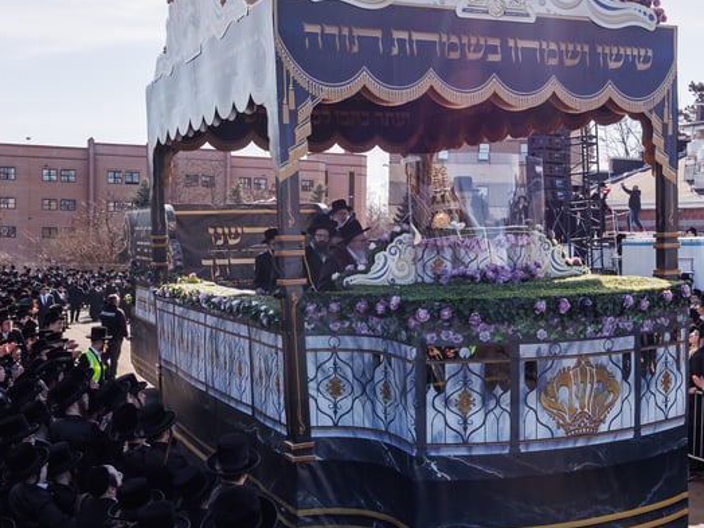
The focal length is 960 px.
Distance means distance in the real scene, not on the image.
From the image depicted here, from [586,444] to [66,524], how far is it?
14.6 ft

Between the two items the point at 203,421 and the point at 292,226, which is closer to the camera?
the point at 292,226

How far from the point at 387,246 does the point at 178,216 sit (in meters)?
12.8

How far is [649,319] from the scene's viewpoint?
9004mm

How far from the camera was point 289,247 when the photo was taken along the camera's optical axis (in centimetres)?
969

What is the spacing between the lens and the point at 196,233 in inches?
881

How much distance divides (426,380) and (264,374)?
2.44 m

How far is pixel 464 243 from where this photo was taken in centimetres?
1057

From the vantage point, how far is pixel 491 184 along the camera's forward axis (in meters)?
12.4

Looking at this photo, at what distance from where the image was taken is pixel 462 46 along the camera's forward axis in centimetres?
996

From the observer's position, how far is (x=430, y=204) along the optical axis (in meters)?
13.2

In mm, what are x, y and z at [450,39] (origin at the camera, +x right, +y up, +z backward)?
(1039, 2358, -9931)

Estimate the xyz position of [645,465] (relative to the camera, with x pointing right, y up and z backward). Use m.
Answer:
(2.85, -1.96, -9.05)

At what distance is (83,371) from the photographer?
11042 mm

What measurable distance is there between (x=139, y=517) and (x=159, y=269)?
12.8 m

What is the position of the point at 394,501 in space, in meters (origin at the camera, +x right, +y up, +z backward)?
(0.42, -2.24, -9.14)

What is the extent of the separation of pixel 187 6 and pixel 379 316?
6.06 metres

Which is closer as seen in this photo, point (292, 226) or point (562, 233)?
point (292, 226)

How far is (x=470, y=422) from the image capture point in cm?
865

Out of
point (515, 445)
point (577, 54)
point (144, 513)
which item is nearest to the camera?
point (144, 513)

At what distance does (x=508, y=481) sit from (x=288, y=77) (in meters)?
4.39

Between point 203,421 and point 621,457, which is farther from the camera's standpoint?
point 203,421

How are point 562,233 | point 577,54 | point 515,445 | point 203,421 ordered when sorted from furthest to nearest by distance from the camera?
point 562,233 > point 203,421 > point 577,54 > point 515,445
